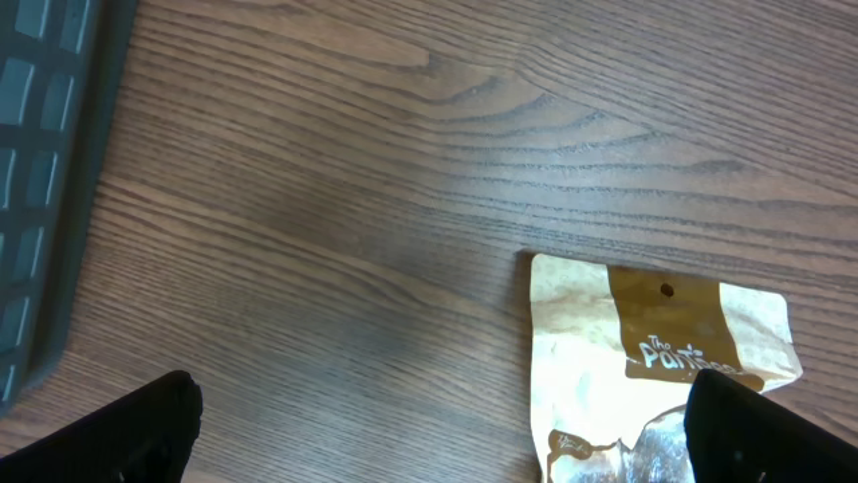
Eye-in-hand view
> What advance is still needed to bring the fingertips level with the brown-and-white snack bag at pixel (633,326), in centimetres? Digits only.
12.7
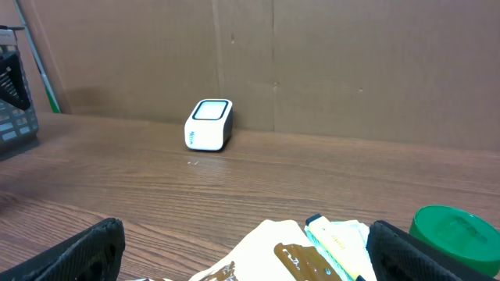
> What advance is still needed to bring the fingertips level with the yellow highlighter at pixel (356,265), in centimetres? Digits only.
10.7
